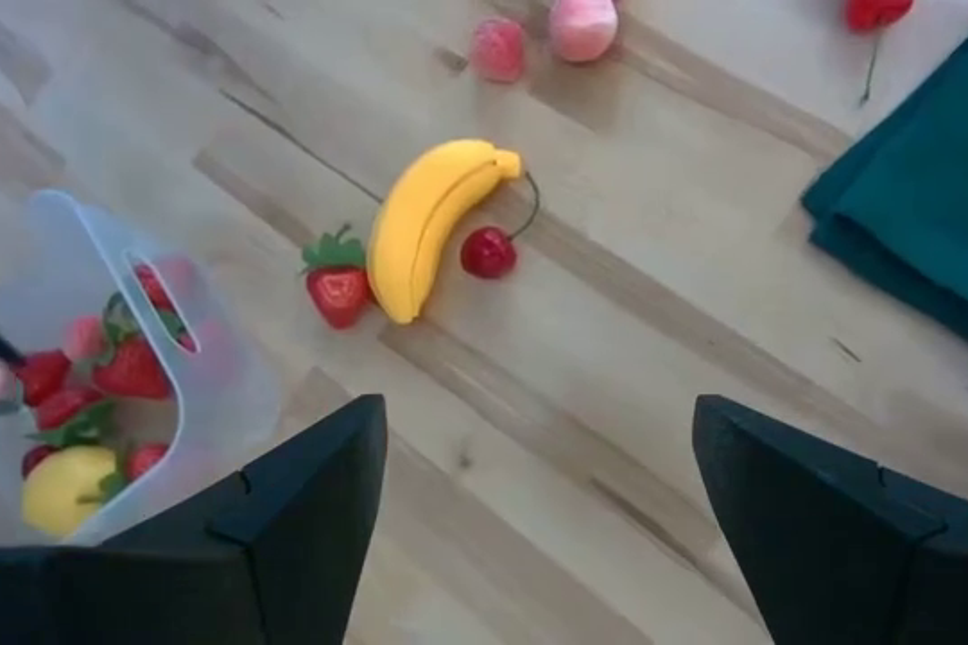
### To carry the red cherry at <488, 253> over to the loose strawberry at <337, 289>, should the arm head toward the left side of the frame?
yes

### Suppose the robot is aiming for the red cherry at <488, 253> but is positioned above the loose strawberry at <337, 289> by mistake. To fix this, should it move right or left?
right

